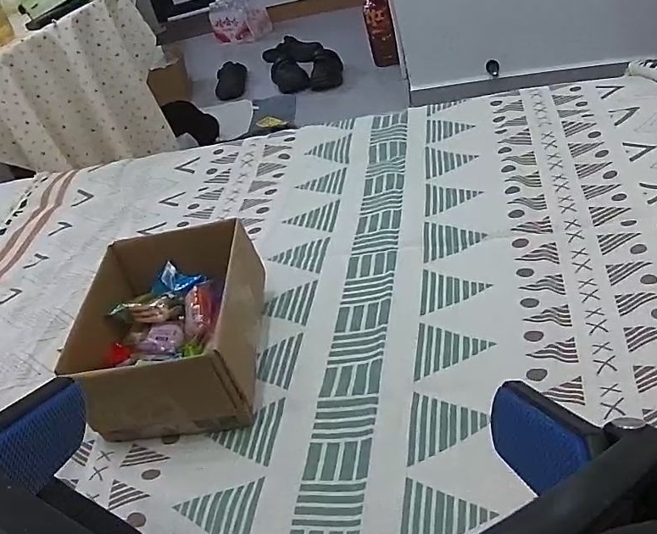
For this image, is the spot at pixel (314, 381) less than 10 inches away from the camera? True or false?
False.

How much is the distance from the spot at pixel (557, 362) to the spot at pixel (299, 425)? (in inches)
8.7

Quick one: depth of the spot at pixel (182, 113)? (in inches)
78.2

